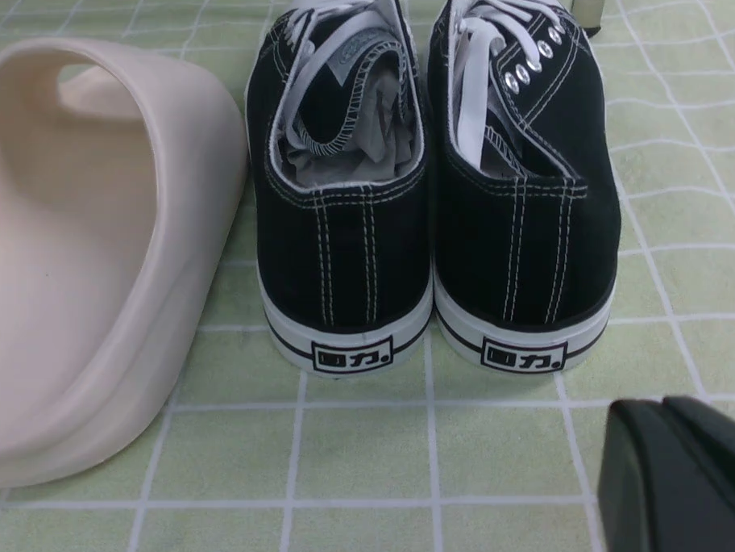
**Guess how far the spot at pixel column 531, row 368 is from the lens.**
11.0in.

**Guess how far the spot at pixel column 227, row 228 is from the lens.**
13.5in.

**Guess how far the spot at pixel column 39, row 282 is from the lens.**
12.0in.

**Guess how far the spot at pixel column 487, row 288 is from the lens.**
10.1in.

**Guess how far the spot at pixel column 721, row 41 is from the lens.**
17.8in.

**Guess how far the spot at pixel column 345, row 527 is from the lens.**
9.6in.

